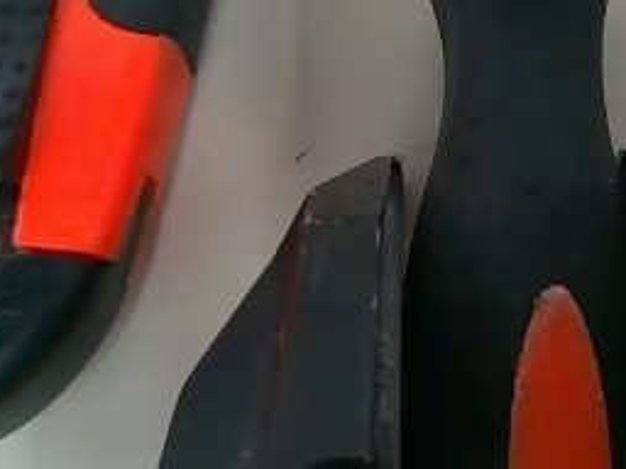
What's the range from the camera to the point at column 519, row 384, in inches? Approx. 3.0 in
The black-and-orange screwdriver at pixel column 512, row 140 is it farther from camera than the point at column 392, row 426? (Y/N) Y
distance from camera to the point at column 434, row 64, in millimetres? Approx. 104 mm
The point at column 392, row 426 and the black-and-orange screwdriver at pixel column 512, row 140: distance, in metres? Approx. 0.032 m
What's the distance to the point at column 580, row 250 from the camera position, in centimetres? Approx. 8.0 cm
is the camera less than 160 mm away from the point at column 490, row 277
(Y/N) Y
